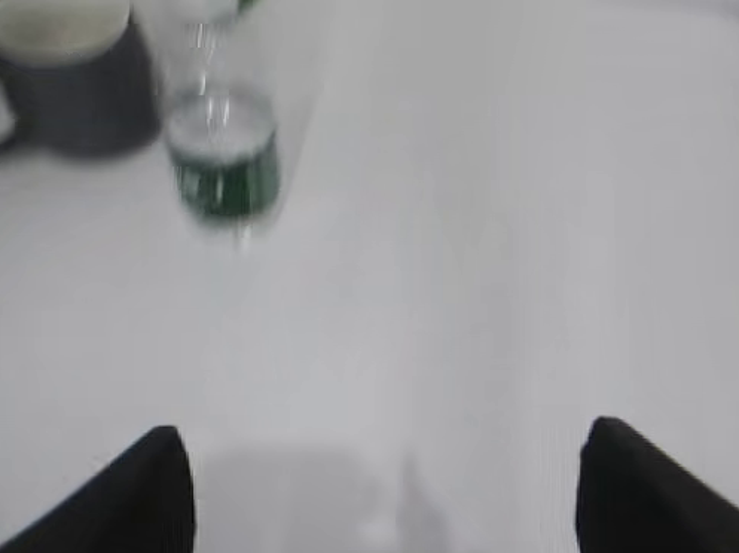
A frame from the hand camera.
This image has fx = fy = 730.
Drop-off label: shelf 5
Would you say the grey-blue mug at [58, 76] is left or right of the gripper?
Left
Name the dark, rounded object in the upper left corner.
A dark mug
Need the vertical delta between the gripper's pointing axis and the grey-blue mug at [58, 76] in tool coordinates.
Up: 36 mm
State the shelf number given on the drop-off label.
The drop-off label gives shelf 5.
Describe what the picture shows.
A blurry view of a white surface with a dark mug and a clear and green bottle at the upper left, and two dark gripper tips at the bottom edge.
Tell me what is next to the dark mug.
A clear bottle with a green band is next to the dark mug.
